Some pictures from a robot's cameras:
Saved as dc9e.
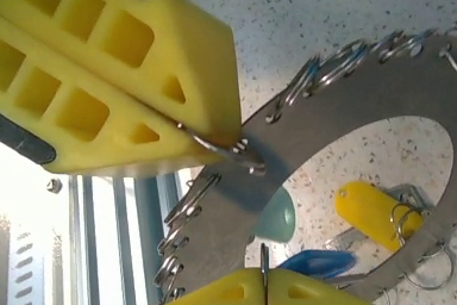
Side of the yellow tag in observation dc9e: right.
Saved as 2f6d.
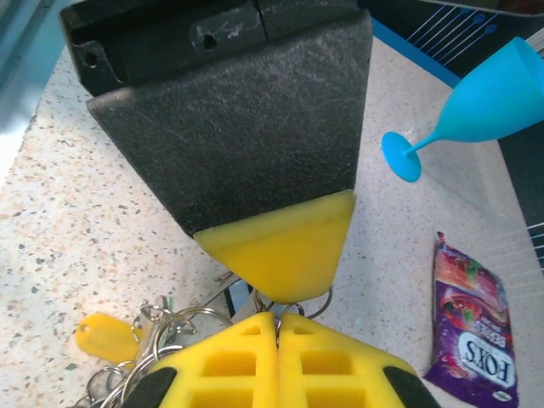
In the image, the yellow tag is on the left.
